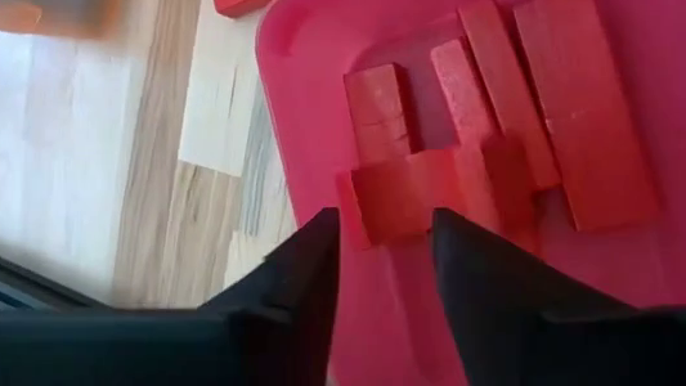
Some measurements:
To drag the red bin near column 669, row 0 away from the centre of the photo, which way should it be pulled, left or right?
1) right
2) left
=> 1
After the wrist spins the camera 180 degrees about its viewing axis, where does the red bin near column 669, row 0 appear, left or right?
1) right
2) left
=> 2
